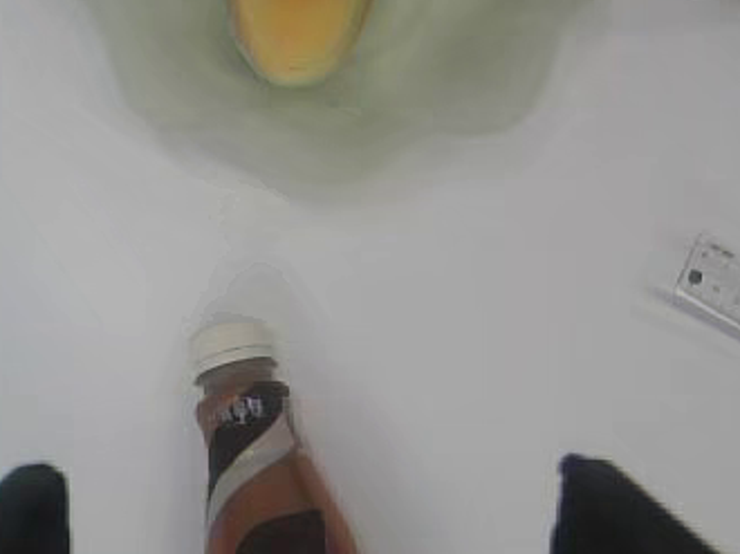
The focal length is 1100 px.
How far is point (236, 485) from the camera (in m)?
0.403
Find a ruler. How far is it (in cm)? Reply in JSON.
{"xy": [734, 292], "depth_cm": 45.9}
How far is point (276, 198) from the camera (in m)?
0.464
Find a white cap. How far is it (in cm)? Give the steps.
Location: (227, 342)
Opposite edges: (192, 352), (269, 331)
Size in pixels = √((269 − 192)² + (352 − 331)²) = 80 px
Physical size ≈ 3.1 cm
Depth = focal length × physical size / size in pixels = 1100 × 3.1 / 80 = 42.6 cm
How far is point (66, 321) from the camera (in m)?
0.452
